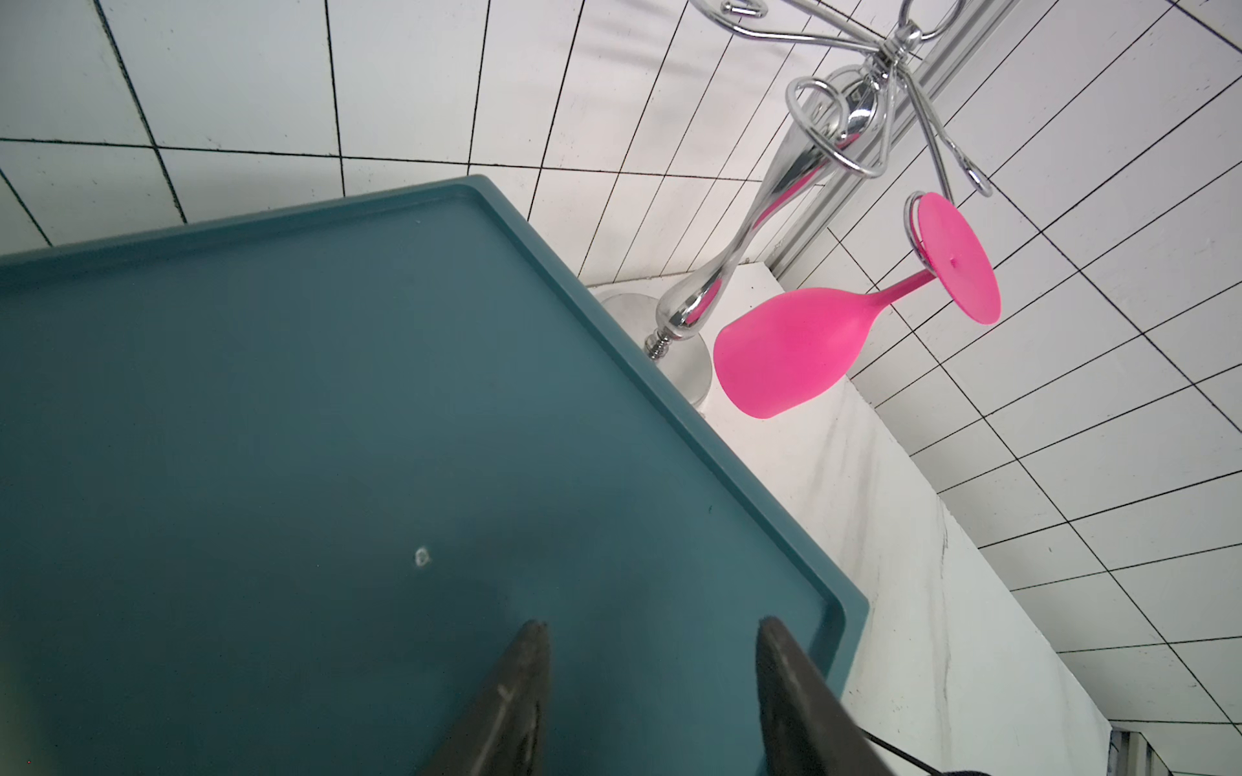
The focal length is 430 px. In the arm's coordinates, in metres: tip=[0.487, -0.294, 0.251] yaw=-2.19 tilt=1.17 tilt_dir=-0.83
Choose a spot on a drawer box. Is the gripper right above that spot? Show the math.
Drawer box: pixel (337, 403)
Going straight down, the gripper lands at: (608, 650)
Error right in the picture ≈ -0.077 m
Error up in the picture ≈ 0.048 m
Picture right, in the arm's axes = (cos(yaw), sin(yaw)) = (cos(-2.19), sin(-2.19)) = (-0.580, -0.814)
Picture up, in the arm's axes = (-sin(yaw), cos(yaw)) = (0.814, -0.580)
Move = error right × picture right + error up × picture up = -0.077 × (-0.580, -0.814) + 0.048 × (0.814, -0.580) = (0.084, 0.035) m
Goal = tip + move = (0.487, -0.294) + (0.084, 0.035) = (0.571, -0.259) m
Distance to move = √(0.084² + 0.035²) = 0.091 m
Lined up (within 0.02 m)? 0.091 ≥ 0.02, so no
